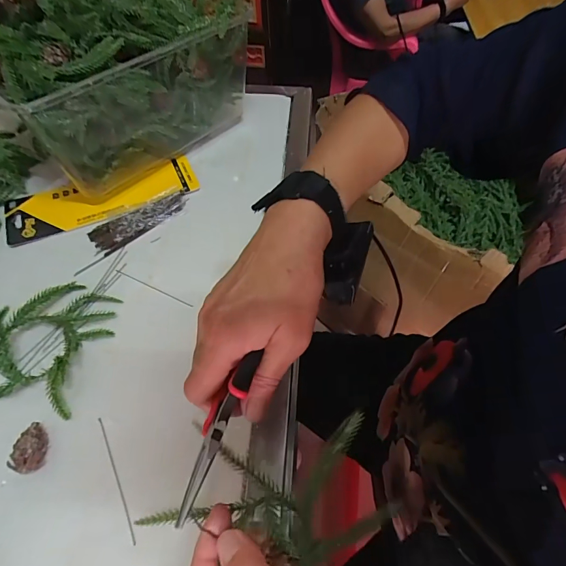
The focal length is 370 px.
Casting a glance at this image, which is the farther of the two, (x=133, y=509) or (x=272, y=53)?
(x=272, y=53)

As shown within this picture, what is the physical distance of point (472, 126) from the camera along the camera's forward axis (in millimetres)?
260

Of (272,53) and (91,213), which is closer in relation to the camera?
(91,213)

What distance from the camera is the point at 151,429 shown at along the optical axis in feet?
1.051

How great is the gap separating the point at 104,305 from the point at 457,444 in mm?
345

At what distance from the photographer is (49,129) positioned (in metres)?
0.383

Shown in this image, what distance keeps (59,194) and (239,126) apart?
0.254m

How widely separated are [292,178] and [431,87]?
0.139m

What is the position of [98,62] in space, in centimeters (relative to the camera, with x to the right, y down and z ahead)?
(-18.3, -21.9, 37.5)

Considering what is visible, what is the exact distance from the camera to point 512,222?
1009mm

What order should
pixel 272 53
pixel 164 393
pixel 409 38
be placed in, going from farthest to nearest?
pixel 409 38, pixel 272 53, pixel 164 393

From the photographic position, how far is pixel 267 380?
0.764 feet

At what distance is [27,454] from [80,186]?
284 mm

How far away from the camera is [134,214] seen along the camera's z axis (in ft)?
1.450

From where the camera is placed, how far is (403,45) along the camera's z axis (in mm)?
1237

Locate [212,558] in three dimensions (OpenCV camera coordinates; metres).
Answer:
(-0.036, 0.141, 0.196)

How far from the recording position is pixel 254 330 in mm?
225

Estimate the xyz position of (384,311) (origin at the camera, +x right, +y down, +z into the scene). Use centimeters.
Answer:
(25.3, 6.9, 91.3)

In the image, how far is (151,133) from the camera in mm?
455

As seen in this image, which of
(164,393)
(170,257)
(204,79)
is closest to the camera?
(164,393)

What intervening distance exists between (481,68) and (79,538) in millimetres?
442

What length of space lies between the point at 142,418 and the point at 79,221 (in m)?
0.255
